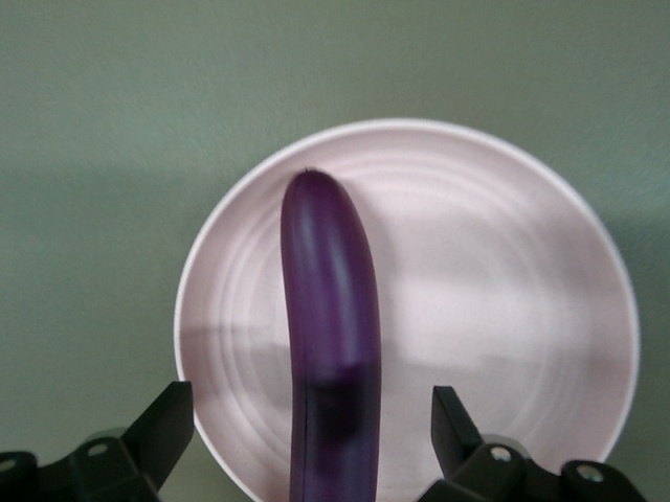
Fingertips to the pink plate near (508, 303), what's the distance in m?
0.100
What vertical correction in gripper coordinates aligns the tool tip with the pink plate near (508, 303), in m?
up: 0.038
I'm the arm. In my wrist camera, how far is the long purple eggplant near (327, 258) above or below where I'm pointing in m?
up: 0.062
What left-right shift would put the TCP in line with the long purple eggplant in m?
right: 0.006
